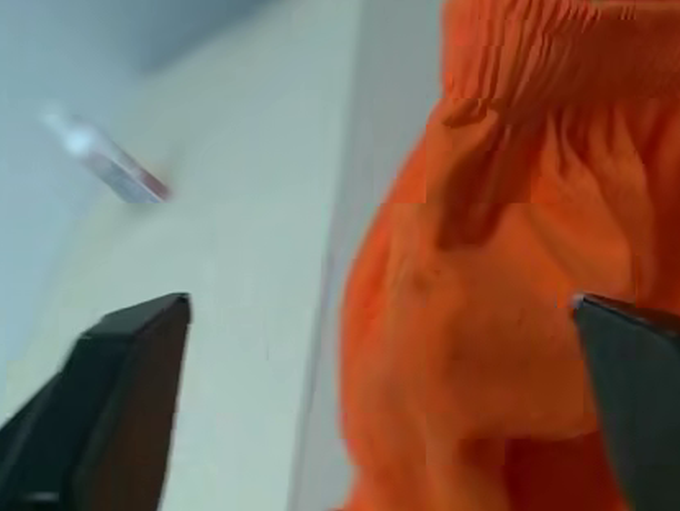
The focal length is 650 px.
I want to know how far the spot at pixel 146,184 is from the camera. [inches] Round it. about 24 in
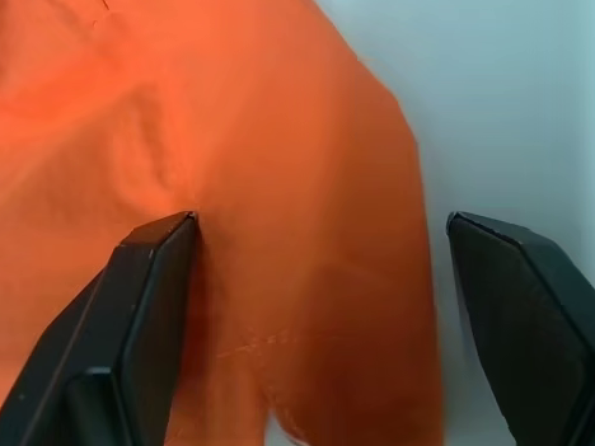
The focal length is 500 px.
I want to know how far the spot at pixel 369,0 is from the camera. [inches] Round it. about 4 in
